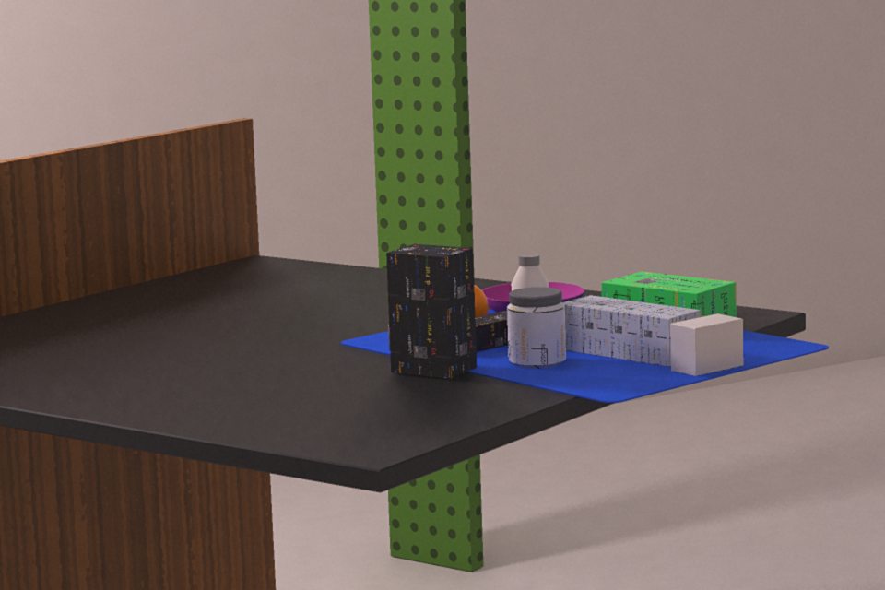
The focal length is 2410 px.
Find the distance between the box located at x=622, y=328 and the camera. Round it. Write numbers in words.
three hundred thirty centimetres
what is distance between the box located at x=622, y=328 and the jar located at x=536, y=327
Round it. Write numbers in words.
thirteen centimetres
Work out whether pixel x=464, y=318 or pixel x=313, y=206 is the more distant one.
pixel x=313, y=206
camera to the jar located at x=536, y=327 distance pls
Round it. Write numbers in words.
three hundred twenty-six centimetres
